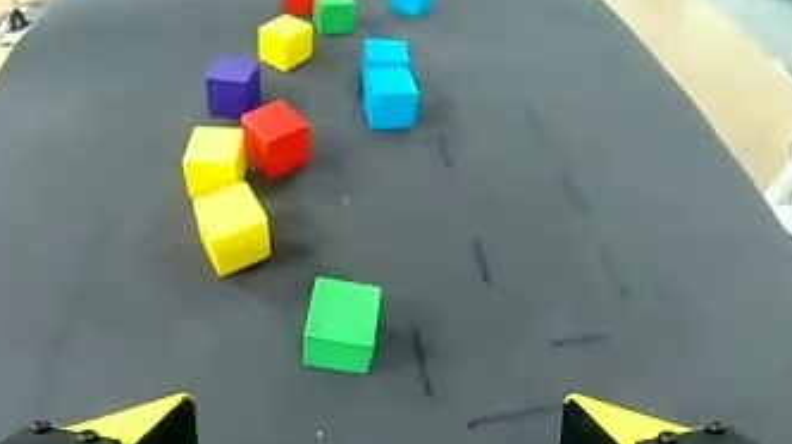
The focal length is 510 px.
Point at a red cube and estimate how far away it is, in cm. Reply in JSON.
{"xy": [277, 137], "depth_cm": 27.7}
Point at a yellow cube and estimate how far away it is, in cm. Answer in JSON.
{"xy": [230, 218], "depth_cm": 23.4}
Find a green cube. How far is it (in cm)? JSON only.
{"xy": [347, 309], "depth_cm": 21.2}
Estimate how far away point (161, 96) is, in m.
0.335
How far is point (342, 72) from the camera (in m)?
0.378
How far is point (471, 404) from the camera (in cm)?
22.2
